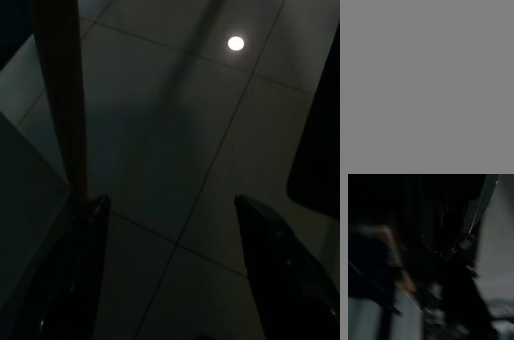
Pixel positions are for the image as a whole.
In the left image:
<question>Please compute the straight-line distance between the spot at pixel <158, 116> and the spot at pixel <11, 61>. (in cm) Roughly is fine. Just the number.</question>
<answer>59</answer>
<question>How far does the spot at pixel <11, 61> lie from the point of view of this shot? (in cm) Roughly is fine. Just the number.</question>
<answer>100</answer>
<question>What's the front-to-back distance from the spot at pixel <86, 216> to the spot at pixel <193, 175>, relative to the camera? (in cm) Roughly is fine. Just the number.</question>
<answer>73</answer>
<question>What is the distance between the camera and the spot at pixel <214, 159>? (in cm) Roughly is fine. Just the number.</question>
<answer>83</answer>
